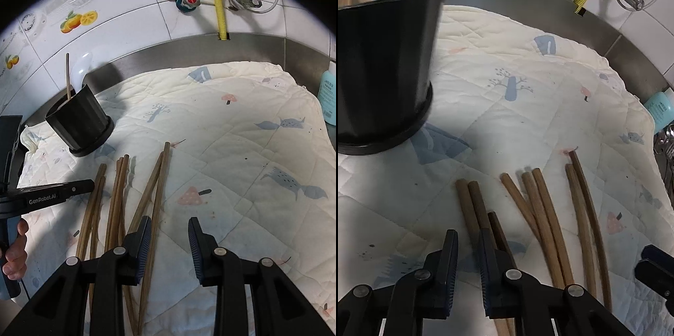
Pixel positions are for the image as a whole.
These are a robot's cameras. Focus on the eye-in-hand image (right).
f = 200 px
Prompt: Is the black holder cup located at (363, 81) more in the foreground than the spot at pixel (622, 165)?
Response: yes

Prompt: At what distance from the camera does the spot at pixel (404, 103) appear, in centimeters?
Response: 12 cm

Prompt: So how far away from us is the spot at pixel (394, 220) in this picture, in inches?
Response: 4 in

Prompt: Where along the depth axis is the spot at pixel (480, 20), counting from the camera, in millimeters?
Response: 223 mm

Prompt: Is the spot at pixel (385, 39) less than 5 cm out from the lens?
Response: no

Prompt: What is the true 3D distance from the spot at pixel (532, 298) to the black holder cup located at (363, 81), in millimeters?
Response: 126 mm

